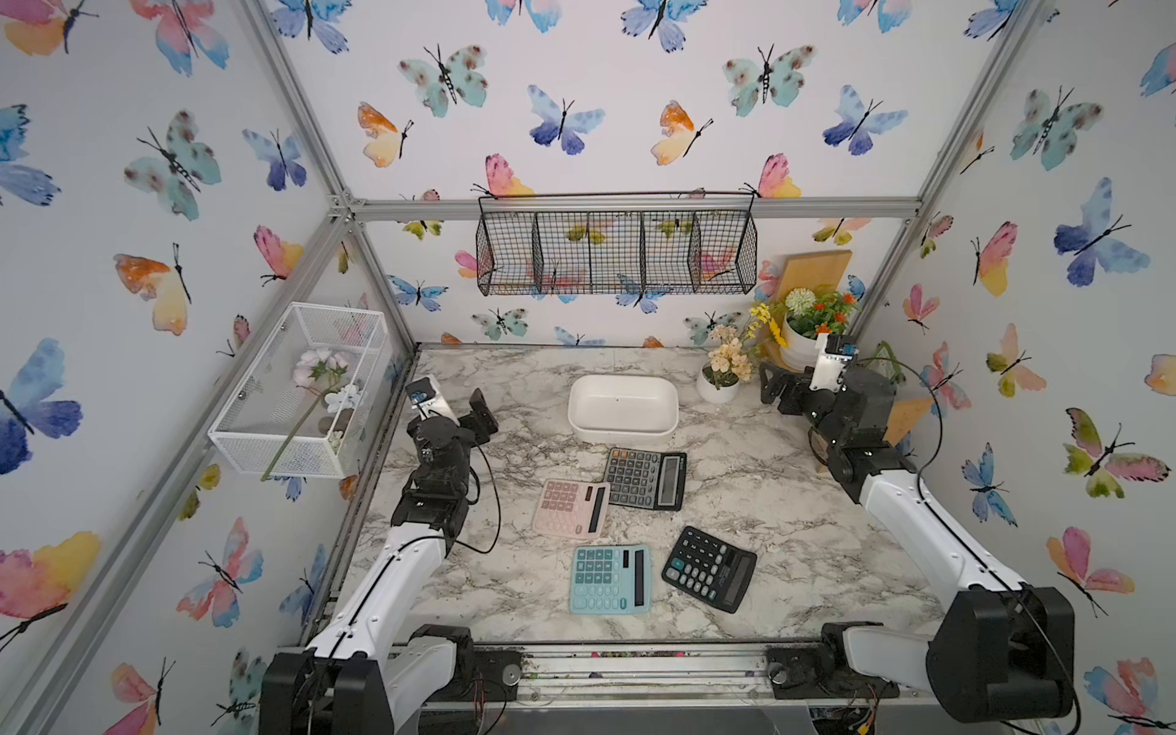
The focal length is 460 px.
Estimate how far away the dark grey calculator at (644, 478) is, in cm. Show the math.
Edge pixels: (603, 476), (684, 481)
Real span ≈ 17.0 cm
Span in the image = sqrt((684 - 603)^2 + (481 - 476)^2) = 81 px
Distance = focal length * real span / span in the image = 460 * 17.0 / 81 = 96.5 cm
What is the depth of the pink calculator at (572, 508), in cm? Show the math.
Edge pixels: (568, 537), (576, 479)
Real span ≈ 11.7 cm
Span in the image = sqrt((576 - 568)^2 + (537 - 479)^2) = 59 px
Distance = focal length * real span / span in the image = 460 * 11.7 / 59 = 91.2 cm
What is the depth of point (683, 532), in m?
0.901
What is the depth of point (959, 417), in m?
0.902
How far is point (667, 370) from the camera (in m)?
1.188
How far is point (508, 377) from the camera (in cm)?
117.2
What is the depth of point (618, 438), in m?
1.021
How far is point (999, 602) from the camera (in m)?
0.414
